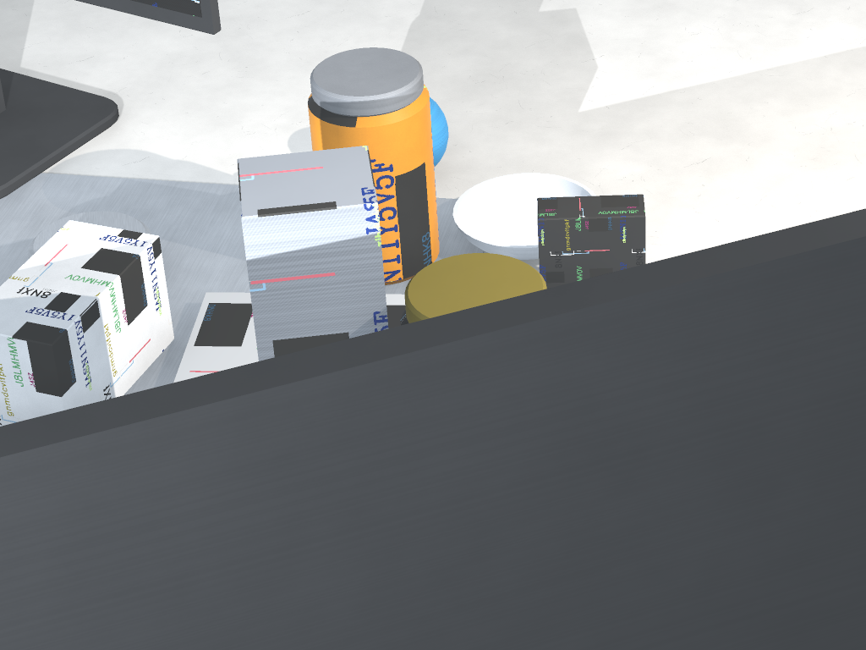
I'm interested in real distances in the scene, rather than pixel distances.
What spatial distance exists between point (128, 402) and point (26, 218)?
0.79 m

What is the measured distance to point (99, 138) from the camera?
5.687ft

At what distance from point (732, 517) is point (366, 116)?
0.54 metres

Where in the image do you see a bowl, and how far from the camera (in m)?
[510, 212], 1.588 m

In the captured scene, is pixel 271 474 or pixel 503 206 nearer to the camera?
pixel 271 474

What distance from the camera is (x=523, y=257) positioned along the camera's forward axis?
1522 mm

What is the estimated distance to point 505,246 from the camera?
1513mm

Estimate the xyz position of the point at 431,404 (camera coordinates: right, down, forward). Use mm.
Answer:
(-1, 32, 903)

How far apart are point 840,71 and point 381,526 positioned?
0.94 metres

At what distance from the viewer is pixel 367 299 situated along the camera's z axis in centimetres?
124.5

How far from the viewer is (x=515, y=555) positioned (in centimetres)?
96.1

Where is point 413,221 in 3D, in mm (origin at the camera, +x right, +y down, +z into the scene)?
(-13, -70, 1503)

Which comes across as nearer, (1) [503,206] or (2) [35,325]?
(2) [35,325]

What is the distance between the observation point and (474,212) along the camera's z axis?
5.174ft

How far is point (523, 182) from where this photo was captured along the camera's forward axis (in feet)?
5.23

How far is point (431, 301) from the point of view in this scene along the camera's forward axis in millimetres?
1234

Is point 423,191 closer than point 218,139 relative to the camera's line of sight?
Yes

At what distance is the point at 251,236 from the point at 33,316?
0.22m
